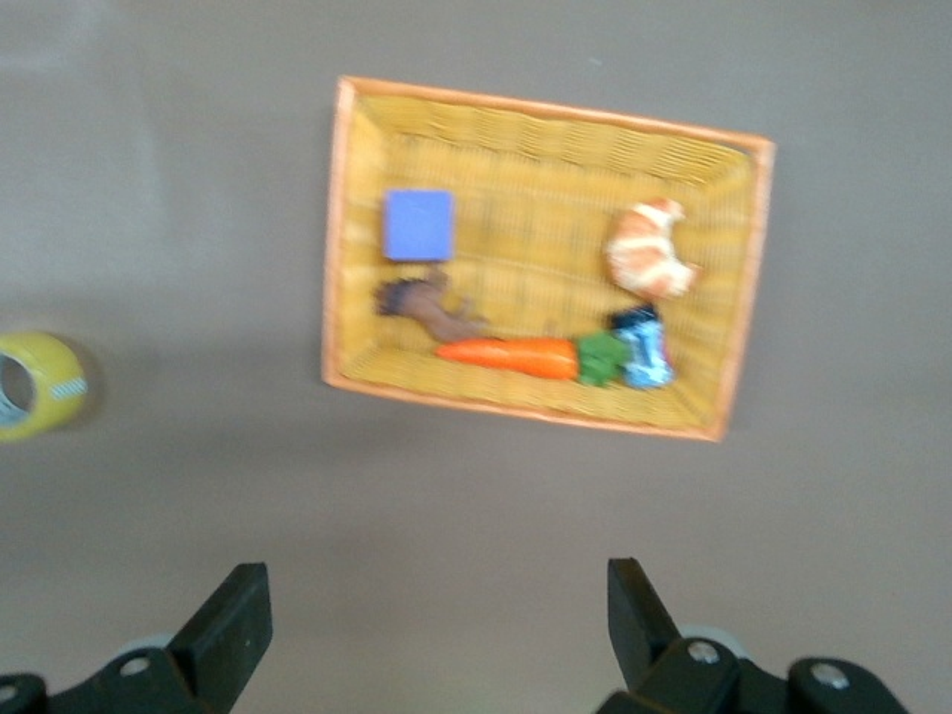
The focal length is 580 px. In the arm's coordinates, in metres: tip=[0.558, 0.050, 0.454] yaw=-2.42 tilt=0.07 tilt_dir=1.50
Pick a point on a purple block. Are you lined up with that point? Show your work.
Purple block: pixel (418, 223)
Going straight down, the gripper lands at: (484, 349)
Offset right in the picture: about -0.058 m
Offset up in the picture: about 0.123 m
Picture right, in the arm's axes = (cos(yaw), sin(yaw)) = (cos(-2.42), sin(-2.42)) = (-0.751, -0.661)
Picture up, in the arm's axes = (-sin(yaw), cos(yaw)) = (0.661, -0.751)
Move = offset right * picture right + offset up * picture up = -0.058 * (-0.751, -0.661) + 0.123 * (0.661, -0.751) = (0.125, -0.054) m
Target = tip + move = (0.558, 0.050) + (0.125, -0.054) = (0.683, -0.004) m
Length of the move = sqrt(0.125^2 + (-0.054)^2) = 0.136 m
Lined up (within 0.02 m)? 0.136 >= 0.02, so no
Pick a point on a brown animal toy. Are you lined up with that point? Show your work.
Brown animal toy: pixel (414, 298)
Going straight down, the gripper lands at: (484, 349)
Offset right in the picture: about -0.070 m
Offset up in the picture: about 0.052 m
Picture right, in the arm's axes = (cos(yaw), sin(yaw)) = (cos(-2.42), sin(-2.42)) = (-0.751, -0.661)
Picture up, in the arm's axes = (-sin(yaw), cos(yaw)) = (0.661, -0.751)
Move = offset right * picture right + offset up * picture up = -0.070 * (-0.751, -0.661) + 0.052 * (0.661, -0.751) = (0.087, 0.007) m
Target = tip + move = (0.558, 0.050) + (0.087, 0.007) = (0.645, 0.057) m
Length of the move = sqrt(0.087^2 + 0.007^2) = 0.087 m
Lined up (within 0.02 m)? 0.087 >= 0.02, so no
